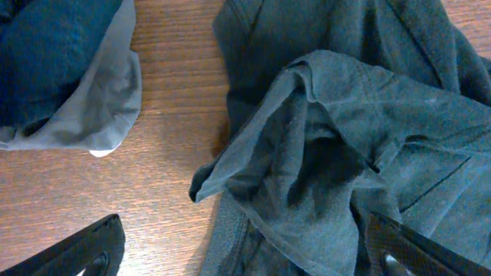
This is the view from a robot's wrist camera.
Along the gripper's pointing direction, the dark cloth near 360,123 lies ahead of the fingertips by 0.076 metres.
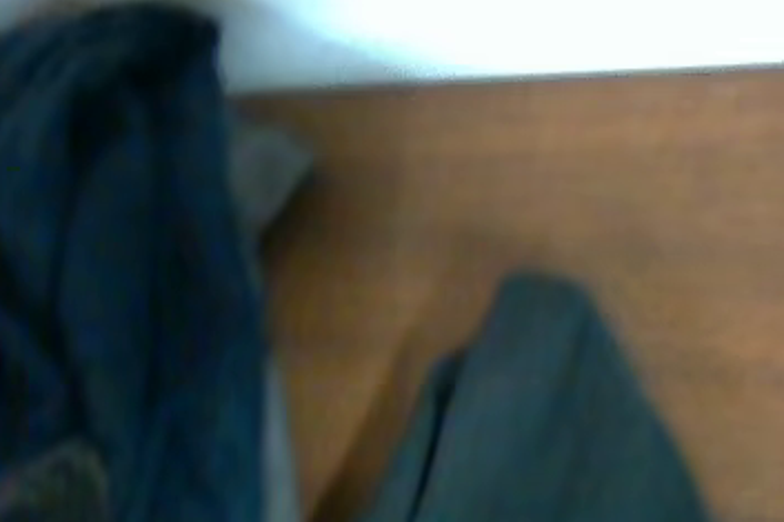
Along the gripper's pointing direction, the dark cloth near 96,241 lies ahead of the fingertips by 0.111 metres.
